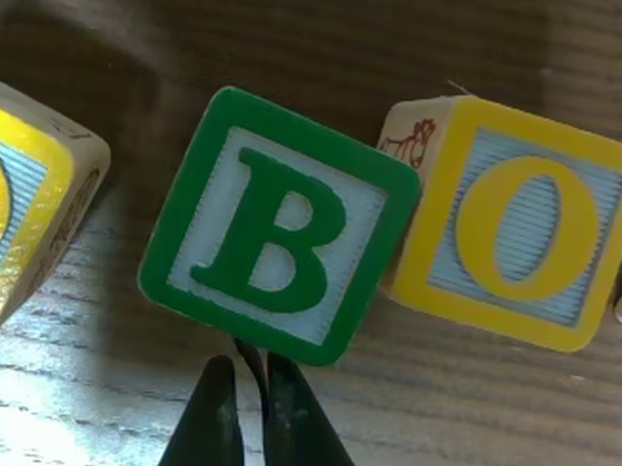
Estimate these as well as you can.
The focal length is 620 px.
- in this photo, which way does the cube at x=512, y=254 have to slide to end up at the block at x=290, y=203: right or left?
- Left.
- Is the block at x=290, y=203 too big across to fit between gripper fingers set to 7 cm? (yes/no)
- No.
